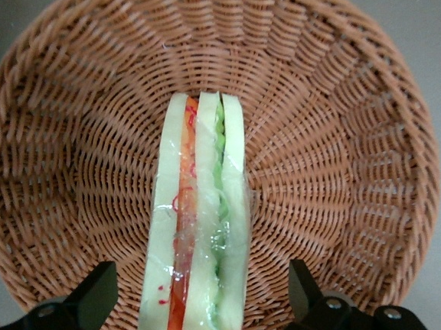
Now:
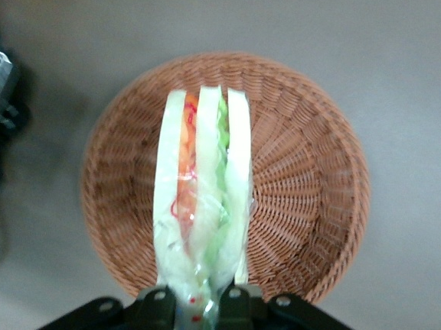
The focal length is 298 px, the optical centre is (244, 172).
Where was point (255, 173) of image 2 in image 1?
[263, 167]
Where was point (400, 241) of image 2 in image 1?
[436, 292]
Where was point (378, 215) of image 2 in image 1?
hidden
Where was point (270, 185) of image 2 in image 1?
[282, 188]
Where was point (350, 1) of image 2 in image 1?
out of view
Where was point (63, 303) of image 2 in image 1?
out of view
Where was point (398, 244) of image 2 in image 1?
[434, 296]
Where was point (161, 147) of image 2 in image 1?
moved
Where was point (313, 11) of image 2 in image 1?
out of view
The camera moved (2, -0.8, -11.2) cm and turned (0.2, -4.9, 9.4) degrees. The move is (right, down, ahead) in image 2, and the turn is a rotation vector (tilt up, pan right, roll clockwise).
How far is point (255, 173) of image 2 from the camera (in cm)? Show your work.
Match in image 1: (263, 167)
Lens distortion: small
Without the rotation = (263, 167) rotated by (-0.2, 4.9, -9.4) degrees = (288, 163)
Parallax in x = 288 − 255 = 33 px
Pixels from centre = 288 − 244 = 44 px
Depth = (focal length × move right − pixels from centre × move ahead) / parallax = (298 × 2 − 44 × (-11.2)) / 33 = (596 − (-492.8)) / 33 = 1088.8 / 33 = 33.0 cm
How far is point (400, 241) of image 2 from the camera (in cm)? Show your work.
Match in image 1: (436, 292)
Lens distortion: small
Without the rotation = (436, 292) rotated by (-0.2, 4.9, -9.4) degrees = (493, 264)
Parallax in x = 493 − 400 = 93 px
Pixels from centre = 493 − 244 = 249 px
Depth = (focal length × move right − pixels from centre × move ahead) / parallax = (298 × 2 − 249 × (-11.2)) / 93 = (596 − (-2788.8)) / 93 = 3384.8 / 93 = 36.4 cm
